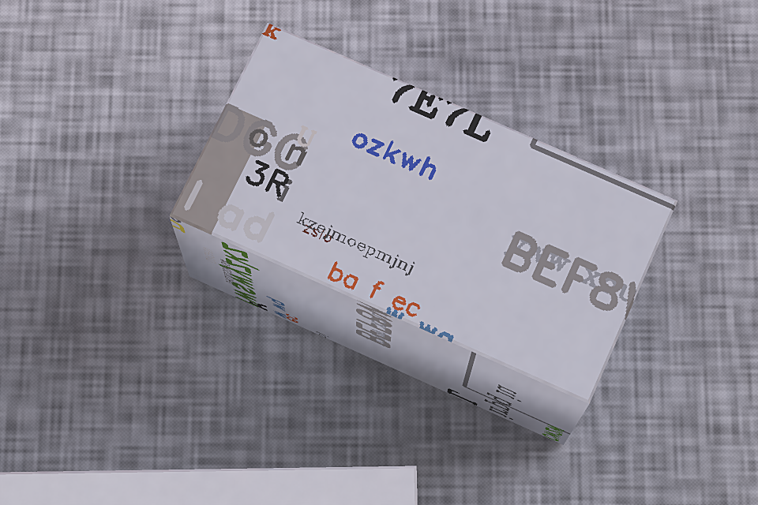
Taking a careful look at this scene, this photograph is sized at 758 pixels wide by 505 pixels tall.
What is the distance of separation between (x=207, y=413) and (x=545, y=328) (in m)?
0.130

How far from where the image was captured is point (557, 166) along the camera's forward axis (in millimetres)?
584

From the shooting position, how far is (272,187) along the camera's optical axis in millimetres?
582

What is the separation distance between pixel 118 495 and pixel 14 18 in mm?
201

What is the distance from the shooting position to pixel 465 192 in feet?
1.909

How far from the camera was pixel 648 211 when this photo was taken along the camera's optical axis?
22.87 inches

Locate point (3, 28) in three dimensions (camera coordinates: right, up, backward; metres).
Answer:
(-0.132, 0.079, -0.674)

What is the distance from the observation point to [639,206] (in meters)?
0.581

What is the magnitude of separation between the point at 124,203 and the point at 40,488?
13.3 cm

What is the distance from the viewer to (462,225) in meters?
0.579

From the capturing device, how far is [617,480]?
0.635 meters

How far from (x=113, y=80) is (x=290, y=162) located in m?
0.113

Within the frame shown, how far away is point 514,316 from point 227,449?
0.394 feet

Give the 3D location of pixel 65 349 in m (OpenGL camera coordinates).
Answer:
(-0.105, -0.033, -0.644)

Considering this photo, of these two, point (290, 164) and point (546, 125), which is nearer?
point (290, 164)

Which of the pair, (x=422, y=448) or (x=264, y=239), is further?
(x=422, y=448)

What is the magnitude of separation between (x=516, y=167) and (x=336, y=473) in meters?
0.109

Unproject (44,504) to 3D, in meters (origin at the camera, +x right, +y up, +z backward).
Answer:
(-0.097, -0.073, -0.555)

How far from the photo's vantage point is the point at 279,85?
590 mm

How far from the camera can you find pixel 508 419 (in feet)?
2.092

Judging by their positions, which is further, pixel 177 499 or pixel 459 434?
pixel 459 434
